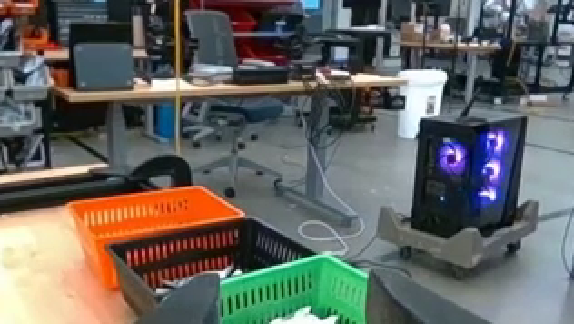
What's the camera depth reading for the surface at <22, 102>?
a. 4.0 metres
b. 2.2 metres
c. 0.6 metres
d. 1.2 metres
Answer: b
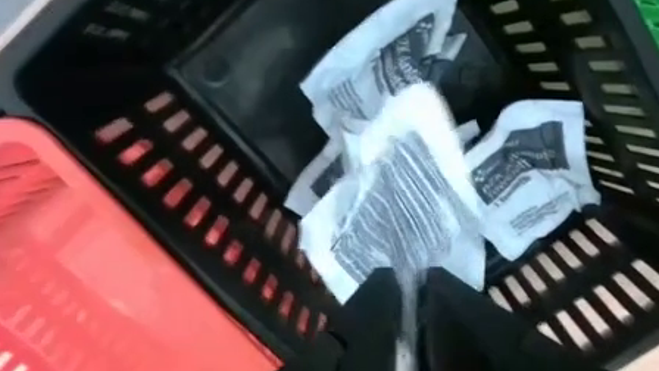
What's the camera depth reading for the surface at <427, 276>?
a. 0.1 metres
b. 1.0 metres
c. 0.2 metres
d. 0.5 metres
Answer: a
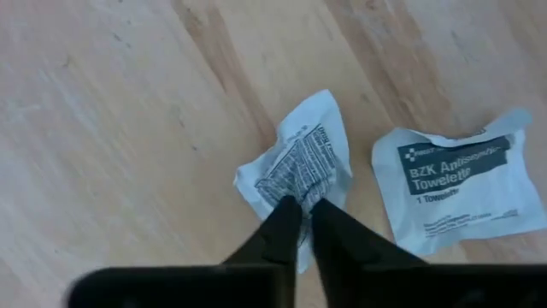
What's the camera depth reading for the surface at <385, 14>? A rough figure will do.
Answer: 0.1 metres
